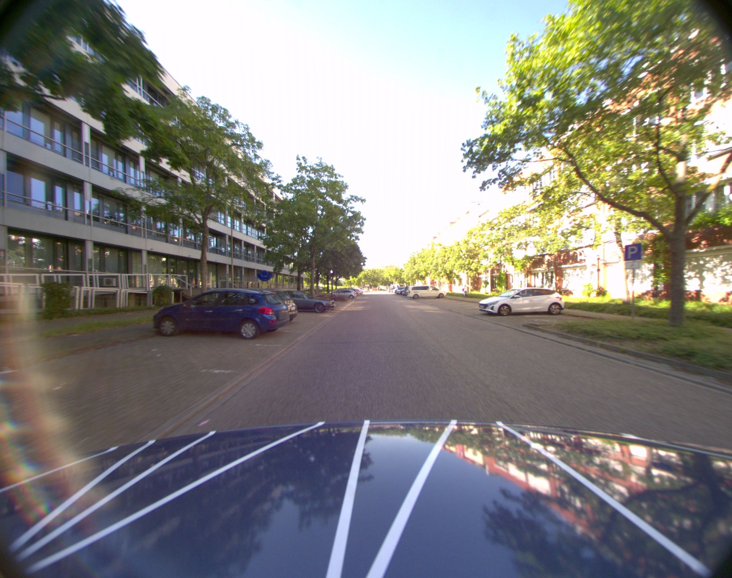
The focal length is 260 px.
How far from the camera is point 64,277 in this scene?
1274cm

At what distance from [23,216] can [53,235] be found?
1404 mm

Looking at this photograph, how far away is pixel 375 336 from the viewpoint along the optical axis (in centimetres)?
886

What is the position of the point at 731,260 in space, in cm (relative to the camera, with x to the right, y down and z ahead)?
(1830, -156, 1291)

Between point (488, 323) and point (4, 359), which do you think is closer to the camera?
point (4, 359)

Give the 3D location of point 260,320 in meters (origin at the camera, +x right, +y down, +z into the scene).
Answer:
(-3.15, 0.84, 7.55)

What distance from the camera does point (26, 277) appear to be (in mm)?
11368

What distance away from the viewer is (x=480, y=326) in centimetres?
1071

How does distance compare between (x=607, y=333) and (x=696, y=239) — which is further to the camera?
(x=696, y=239)

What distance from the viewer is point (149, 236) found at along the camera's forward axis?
21288 mm

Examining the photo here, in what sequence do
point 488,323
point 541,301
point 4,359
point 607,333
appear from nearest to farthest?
point 4,359
point 607,333
point 488,323
point 541,301

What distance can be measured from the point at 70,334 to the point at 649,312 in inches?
872

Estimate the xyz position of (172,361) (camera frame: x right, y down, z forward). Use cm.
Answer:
(-444, 158, 584)

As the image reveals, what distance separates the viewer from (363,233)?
58.0 feet

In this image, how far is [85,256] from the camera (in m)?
15.5

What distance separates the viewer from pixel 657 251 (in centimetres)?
1515

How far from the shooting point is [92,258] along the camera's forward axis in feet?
52.0

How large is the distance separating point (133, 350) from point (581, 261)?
95.5 ft

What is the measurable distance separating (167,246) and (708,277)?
36035 mm

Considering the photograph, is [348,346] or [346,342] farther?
[346,342]

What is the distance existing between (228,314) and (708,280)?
919 inches

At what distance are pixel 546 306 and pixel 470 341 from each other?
8.05 m

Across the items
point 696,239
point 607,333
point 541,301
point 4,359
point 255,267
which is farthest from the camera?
point 255,267
